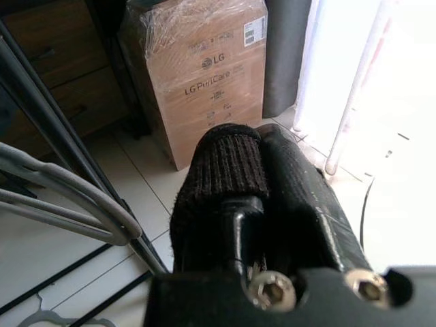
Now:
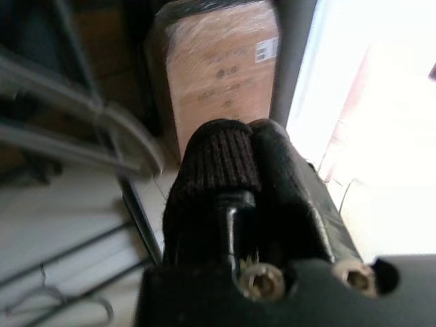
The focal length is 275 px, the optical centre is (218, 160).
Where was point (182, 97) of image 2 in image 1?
[168, 93]
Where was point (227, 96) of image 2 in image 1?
[216, 86]
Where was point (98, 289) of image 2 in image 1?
[99, 309]
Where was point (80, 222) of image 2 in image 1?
[73, 237]
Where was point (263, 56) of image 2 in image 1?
[253, 38]
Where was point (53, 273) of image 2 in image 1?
[49, 296]
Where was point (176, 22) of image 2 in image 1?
[152, 8]
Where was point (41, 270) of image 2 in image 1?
[37, 293]
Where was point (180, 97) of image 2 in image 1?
[165, 93]
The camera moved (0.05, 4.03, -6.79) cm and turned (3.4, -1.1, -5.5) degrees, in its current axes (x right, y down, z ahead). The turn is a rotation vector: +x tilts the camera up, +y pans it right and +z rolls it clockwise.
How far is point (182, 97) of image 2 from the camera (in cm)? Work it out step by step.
In image 1: (168, 93)
Lens distortion: small
Without the rotation = (168, 93) rotated by (-3.4, 1.1, 5.5) degrees = (180, 106)
Parallax in y = 106 - 97 = 9 px, too small to triangulate
Depth by eye: about 84.3 cm
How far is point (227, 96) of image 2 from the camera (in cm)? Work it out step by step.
In image 1: (216, 86)
Lens distortion: small
Without the rotation = (216, 86) rotated by (-3.4, 1.1, 5.5) degrees = (227, 104)
Parallax in y = 104 - 96 = 8 px, too small to triangulate
Depth by eye: about 92.7 cm
